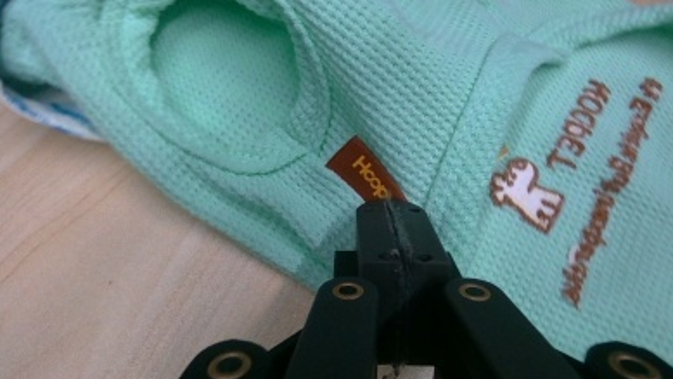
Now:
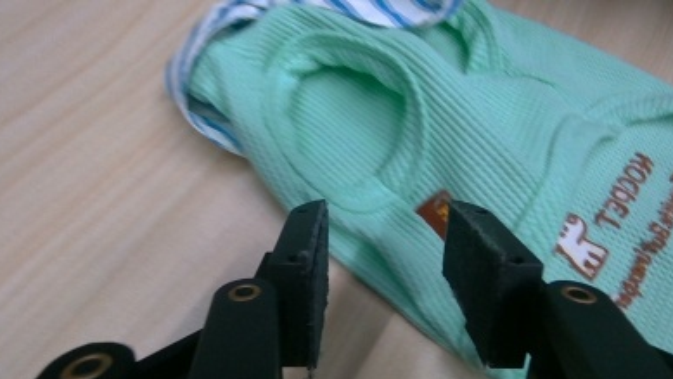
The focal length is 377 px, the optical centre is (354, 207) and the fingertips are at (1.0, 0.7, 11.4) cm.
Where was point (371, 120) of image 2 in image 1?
[264, 59]
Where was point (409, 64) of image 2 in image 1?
out of view
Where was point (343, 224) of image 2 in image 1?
[237, 192]
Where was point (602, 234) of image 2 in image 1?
[557, 177]
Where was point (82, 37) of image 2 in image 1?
out of view
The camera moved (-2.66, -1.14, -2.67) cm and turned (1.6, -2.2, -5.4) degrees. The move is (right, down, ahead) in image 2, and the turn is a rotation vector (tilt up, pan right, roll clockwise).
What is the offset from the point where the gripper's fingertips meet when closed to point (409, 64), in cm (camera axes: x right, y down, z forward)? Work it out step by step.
Match in image 1: out of view, so can't triangulate
Depth ~ 15.1 cm
Right of the camera = (x - centre x) * depth / focal length = (409 - 354) * 15.1 / 377 = 2.2 cm
Down from the camera = (y - centre y) * depth / focal length = (64 - 207) * 15.1 / 377 = -5.7 cm
Offset = (right, down, depth) - fingertips = (2.2, -5.7, 15.1) - (1.0, 0.7, 11.4) = (1.2, -6.4, 3.7) cm
If I closed now, would that point be between the fingertips? no
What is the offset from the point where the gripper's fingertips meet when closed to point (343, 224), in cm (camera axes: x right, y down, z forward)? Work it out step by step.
Match in image 1: (237, 192)
Lens distortion: small
Without the rotation = (237, 192) rotated by (-1.6, 2.2, 5.4) degrees = (254, 192)
Parallax in x = 254 - 343 = -89 px
Pixels from centre = 254 - 354 = -100 px
Depth = (focal length * move right - pixels from centre * move ahead) / parallax = (377 * (-2.66) - (-100) * (-2.67)) / (-89) = (-1002.82 - 267) / (-89) = -1269.82 / (-89) = 14.3 cm
Right of the camera = (x - centre x) * depth / focal length = (343 - 354) * 14.3 / 377 = -0.4 cm
Down from the camera = (y - centre y) * depth / focal length = (224 - 207) * 14.3 / 377 = 0.6 cm
Offset = (right, down, depth) - fingertips = (-0.4, 0.6, 14.3) - (1.0, 0.7, 11.4) = (-1.4, -0.1, 2.9) cm
If I closed now, would that point be between the fingertips? no
